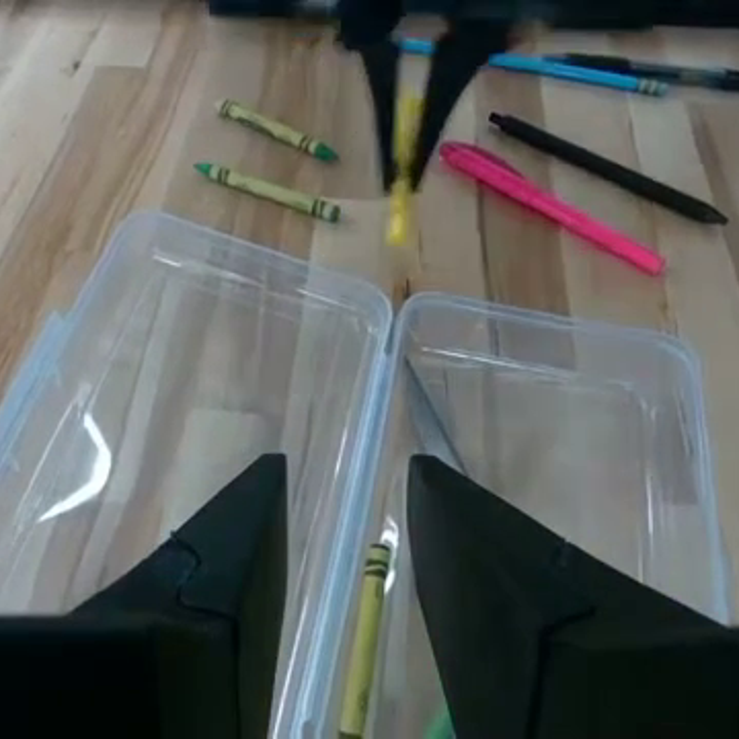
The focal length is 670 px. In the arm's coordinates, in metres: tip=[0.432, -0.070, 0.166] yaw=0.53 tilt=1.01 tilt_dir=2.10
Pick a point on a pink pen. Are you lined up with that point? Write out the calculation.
Pink pen: pixel (549, 206)
Going straight down, the gripper lands at: (328, 714)
Gap right in the image ≈ 0.135 m
Gap up in the image ≈ 0.263 m
Image right, in the arm's axes = (cos(yaw), sin(yaw)) = (cos(0.53), sin(0.53)) = (0.863, 0.506)
Image up, in the arm's axes = (-sin(yaw), cos(yaw)) = (-0.506, 0.863)
Move = gap right · image right + gap up · image up = 0.135 · (0.863, 0.506) + 0.263 · (-0.506, 0.863) = (-0.017, 0.295) m
Target = tip + move = (0.432, -0.070) + (-0.017, 0.295) = (0.415, 0.225) m
Distance to move = √((-0.017)² + 0.295²) = 0.295 m
Lined up (within 0.02 m)? 0.295 ≥ 0.02, so no
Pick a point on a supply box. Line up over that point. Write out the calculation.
Supply box: pixel (538, 434)
Going straight down, the gripper lands at: (328, 714)
Gap right in the image ≈ 0.102 m
Gap up in the image ≈ 0.118 m
Image right, in the arm's axes = (cos(yaw), sin(yaw)) = (cos(0.53), sin(0.53)) = (0.863, 0.506)
Image up, in the arm's axes = (-sin(yaw), cos(yaw)) = (-0.506, 0.863)
Move = gap right · image right + gap up · image up = 0.102 · (0.863, 0.506) + 0.118 · (-0.506, 0.863) = (0.028, 0.153) m
Target = tip + move = (0.432, -0.070) + (0.028, 0.153) = (0.460, 0.083) m
Distance to move = √(0.028² + 0.153²) = 0.156 m
Lined up before the move (within 0.02 m)? 0.156 ≥ 0.02, so no
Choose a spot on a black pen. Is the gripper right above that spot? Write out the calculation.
Black pen: pixel (600, 169)
Going straight down, the gripper lands at: (328, 714)
Gap right in the image ≈ 0.176 m
Gap up in the image ≈ 0.299 m
Image right, in the arm's axes = (cos(yaw), sin(yaw)) = (cos(0.53), sin(0.53)) = (0.863, 0.506)
Image up, in the arm's axes = (-sin(yaw), cos(yaw)) = (-0.506, 0.863)
Move = gap right · image right + gap up · image up = 0.176 · (0.863, 0.506) + 0.299 · (-0.506, 0.863) = (0.001, 0.347) m
Target = tip + move = (0.432, -0.070) + (0.001, 0.347) = (0.433, 0.277) m
Distance to move = √(0.001² + 0.347²) = 0.347 m
Lined up (within 0.02 m)? 0.347 ≥ 0.02, so no
